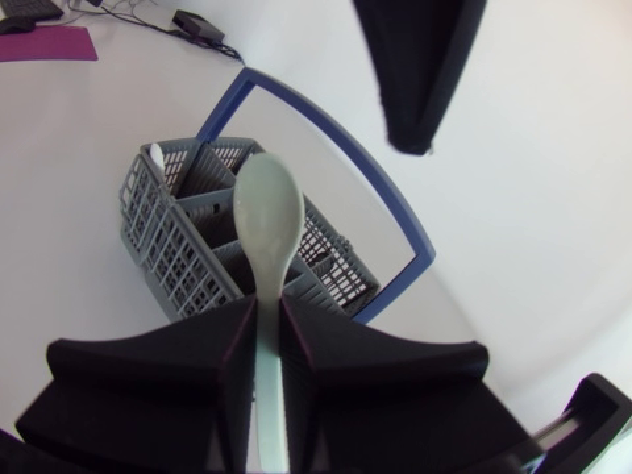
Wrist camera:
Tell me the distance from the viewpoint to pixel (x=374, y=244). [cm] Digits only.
62.0
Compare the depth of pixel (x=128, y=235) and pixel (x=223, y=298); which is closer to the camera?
pixel (x=223, y=298)
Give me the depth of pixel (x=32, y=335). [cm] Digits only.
15.3
